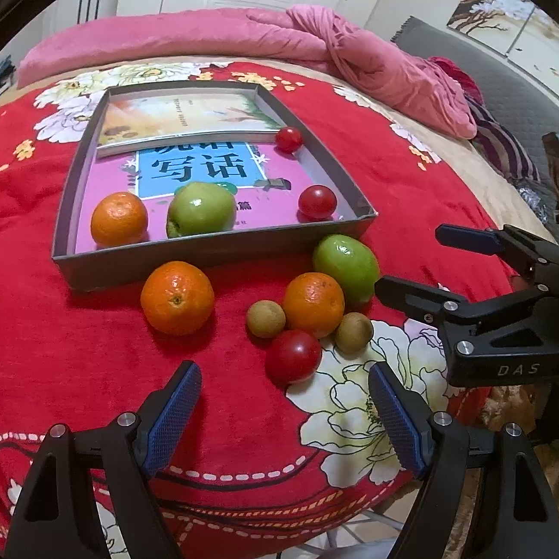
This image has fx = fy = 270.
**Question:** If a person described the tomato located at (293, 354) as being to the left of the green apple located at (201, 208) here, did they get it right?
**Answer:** no

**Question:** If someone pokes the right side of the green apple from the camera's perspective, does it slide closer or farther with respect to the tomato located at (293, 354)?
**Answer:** farther

